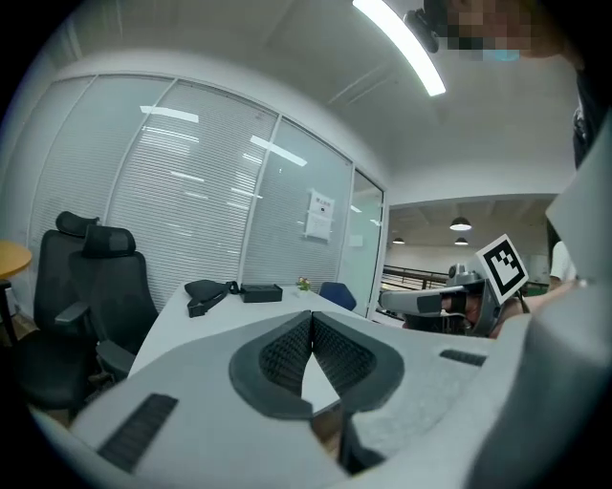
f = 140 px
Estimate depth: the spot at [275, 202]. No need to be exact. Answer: ~117 cm
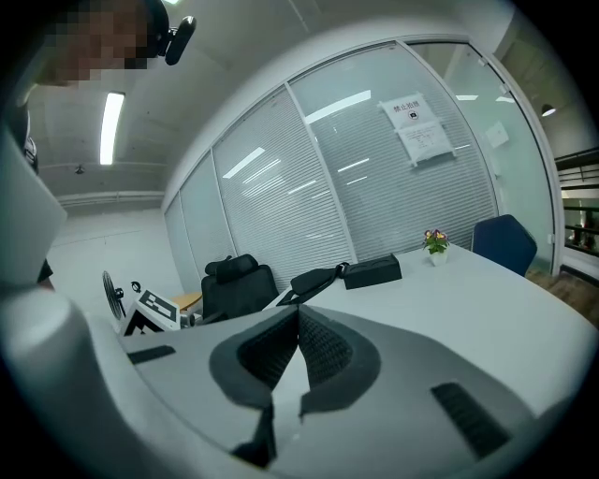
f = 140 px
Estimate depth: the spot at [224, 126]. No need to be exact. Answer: ~119 cm
